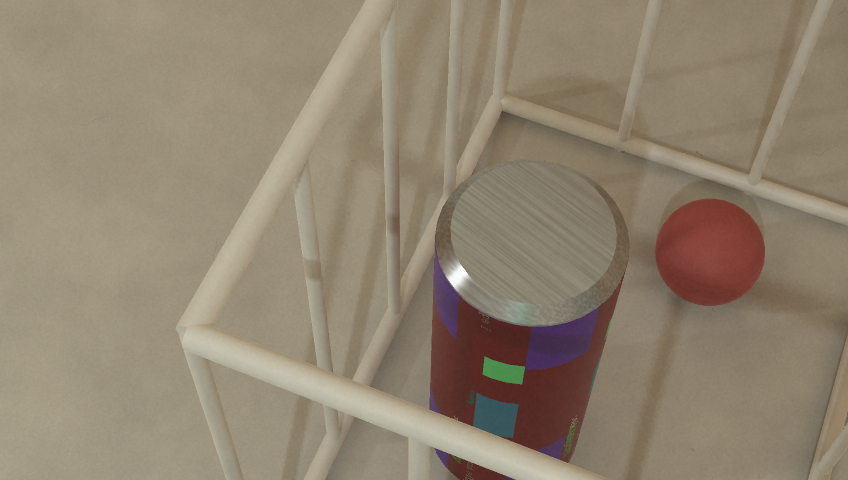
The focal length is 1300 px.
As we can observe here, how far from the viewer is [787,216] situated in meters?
0.51

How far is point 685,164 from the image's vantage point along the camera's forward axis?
1.698 ft

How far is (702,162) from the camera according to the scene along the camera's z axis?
517 millimetres

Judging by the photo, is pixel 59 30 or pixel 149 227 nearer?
pixel 149 227

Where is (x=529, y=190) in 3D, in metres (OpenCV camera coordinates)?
(0.029, -0.014, 0.358)

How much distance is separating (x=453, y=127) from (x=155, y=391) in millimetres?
144

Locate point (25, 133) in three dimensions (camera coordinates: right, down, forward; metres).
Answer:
(-0.163, -0.044, 0.531)

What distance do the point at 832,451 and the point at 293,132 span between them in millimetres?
232

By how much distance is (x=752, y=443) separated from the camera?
0.46 metres

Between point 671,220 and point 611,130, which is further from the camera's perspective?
point 611,130

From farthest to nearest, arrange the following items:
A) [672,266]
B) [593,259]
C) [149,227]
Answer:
[149,227] → [672,266] → [593,259]

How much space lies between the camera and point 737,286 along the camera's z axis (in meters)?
0.47

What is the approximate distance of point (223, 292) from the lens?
0.932 feet

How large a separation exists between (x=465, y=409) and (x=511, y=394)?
26mm

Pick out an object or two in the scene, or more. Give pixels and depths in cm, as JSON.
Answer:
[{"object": "ball", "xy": [710, 252], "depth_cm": 46.2}]

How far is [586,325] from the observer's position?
34.9 centimetres

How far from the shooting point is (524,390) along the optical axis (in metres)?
0.38

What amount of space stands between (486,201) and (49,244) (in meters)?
0.22
